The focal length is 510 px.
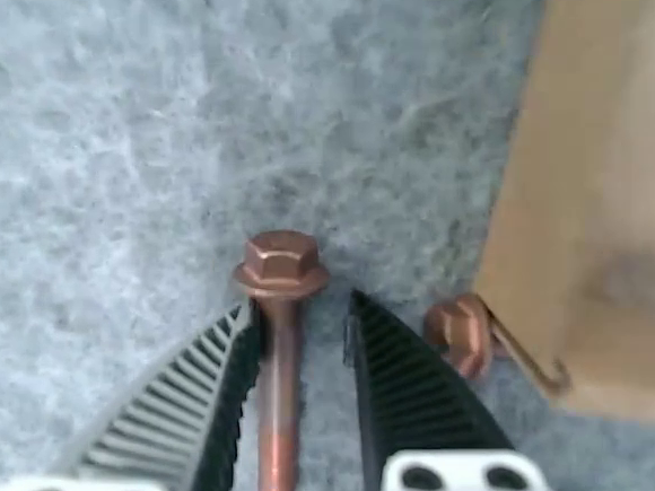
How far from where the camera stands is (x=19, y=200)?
115 millimetres

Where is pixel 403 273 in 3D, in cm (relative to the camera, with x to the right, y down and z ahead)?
(1.8, 0.7, 12.0)

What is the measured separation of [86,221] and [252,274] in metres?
0.04

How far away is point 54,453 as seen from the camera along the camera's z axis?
0.426 ft

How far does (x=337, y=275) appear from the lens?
12.0 centimetres

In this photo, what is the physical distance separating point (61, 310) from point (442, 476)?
0.10 m

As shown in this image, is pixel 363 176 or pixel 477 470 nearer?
pixel 477 470

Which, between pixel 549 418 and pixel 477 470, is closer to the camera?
pixel 477 470

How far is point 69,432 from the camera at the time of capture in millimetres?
128

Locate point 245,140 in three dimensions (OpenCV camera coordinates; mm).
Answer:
(-18, -23, 113)

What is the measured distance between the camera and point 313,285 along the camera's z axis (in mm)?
107

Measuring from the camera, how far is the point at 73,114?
11.1 centimetres

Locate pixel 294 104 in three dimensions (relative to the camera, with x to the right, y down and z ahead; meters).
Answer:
(-0.007, -0.031, 0.112)

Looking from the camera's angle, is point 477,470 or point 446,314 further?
point 446,314

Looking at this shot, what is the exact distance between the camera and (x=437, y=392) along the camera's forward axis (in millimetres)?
94

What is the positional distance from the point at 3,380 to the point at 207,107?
85 millimetres

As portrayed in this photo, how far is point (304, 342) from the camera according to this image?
0.406 feet

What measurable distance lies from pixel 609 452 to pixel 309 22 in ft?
0.42

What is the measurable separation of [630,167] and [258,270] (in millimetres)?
86

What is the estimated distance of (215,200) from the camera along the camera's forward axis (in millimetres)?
116
